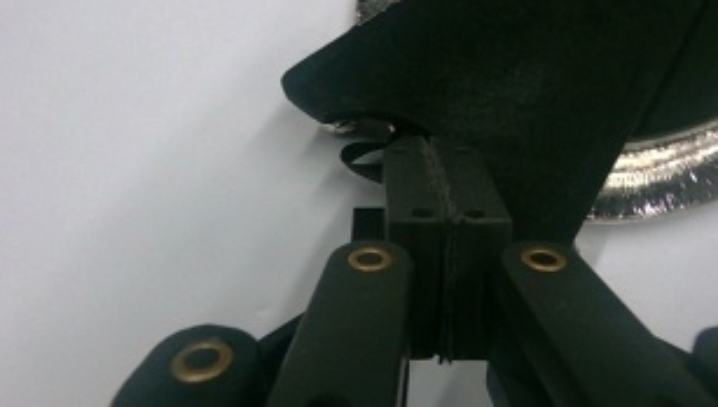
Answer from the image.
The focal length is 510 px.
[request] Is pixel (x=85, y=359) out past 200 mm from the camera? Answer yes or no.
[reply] no
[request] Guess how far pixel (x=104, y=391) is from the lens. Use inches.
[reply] about 3.9 in
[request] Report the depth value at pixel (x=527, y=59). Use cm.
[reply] about 12.1 cm
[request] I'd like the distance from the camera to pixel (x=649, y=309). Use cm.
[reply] about 10.2 cm
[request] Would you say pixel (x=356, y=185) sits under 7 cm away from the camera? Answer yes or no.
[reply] no
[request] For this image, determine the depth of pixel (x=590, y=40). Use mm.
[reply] about 123 mm
